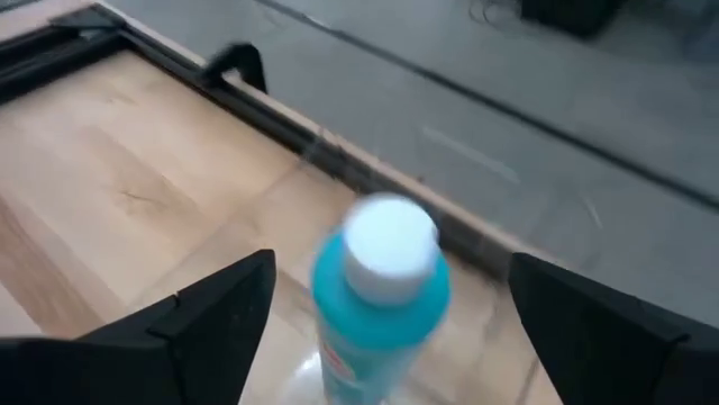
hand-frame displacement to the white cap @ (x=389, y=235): left by 0.2 cm, then up by 1.0 cm, then forward by 0.1 cm
